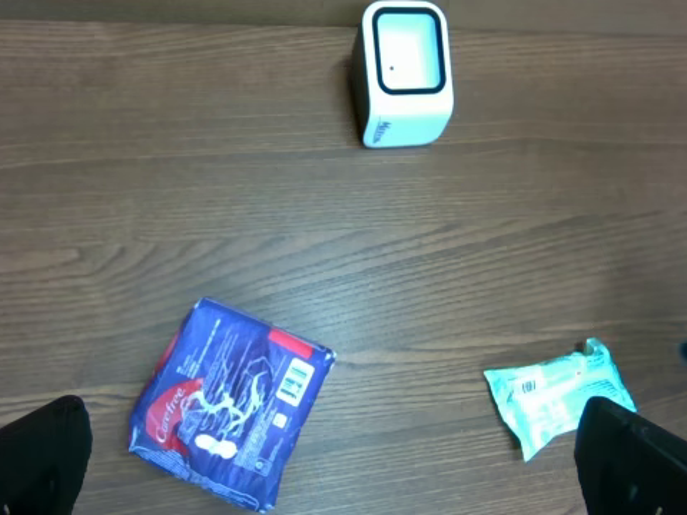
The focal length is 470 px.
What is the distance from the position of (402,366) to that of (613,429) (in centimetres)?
36.3

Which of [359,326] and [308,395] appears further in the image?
[359,326]

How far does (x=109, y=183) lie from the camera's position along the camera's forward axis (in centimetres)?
43.0

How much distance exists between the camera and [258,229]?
0.448 metres

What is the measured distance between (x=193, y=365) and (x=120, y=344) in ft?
0.300

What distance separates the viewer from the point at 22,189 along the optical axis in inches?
16.21

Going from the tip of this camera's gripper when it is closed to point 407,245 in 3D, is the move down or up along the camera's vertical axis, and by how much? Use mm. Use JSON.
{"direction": "up", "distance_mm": 46}

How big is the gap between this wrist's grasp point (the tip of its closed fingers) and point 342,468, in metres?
0.339

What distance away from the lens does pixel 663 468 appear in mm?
71

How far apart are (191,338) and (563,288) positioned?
0.382 meters

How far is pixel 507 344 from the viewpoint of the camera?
46.8 centimetres

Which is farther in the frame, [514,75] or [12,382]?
[514,75]

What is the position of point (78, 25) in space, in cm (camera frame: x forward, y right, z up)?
(47.2, -27.8, 24.3)

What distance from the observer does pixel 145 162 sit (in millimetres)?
444

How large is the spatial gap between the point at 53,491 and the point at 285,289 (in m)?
0.355

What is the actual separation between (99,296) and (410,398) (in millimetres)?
293

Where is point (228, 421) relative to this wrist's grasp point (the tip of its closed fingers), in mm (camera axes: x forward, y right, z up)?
(238, -79, -85)

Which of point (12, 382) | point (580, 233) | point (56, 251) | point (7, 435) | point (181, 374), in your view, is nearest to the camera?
point (7, 435)

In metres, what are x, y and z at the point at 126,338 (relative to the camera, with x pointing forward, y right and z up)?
(0.393, -0.187, -0.070)

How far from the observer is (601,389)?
0.450 metres

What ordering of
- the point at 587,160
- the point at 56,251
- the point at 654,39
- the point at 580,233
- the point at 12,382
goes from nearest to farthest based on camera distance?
the point at 12,382
the point at 56,251
the point at 580,233
the point at 587,160
the point at 654,39

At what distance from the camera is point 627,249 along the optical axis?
21.08 inches

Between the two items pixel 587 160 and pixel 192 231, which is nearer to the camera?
pixel 192 231

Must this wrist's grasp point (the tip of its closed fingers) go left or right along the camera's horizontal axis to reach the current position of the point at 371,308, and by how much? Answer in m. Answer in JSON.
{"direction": "right", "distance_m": 0.031}

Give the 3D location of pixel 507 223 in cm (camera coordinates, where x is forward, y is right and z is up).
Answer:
(51.2, 17.7, 3.6)

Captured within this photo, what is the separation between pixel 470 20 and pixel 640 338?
417 mm

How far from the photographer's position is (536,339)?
1.563ft
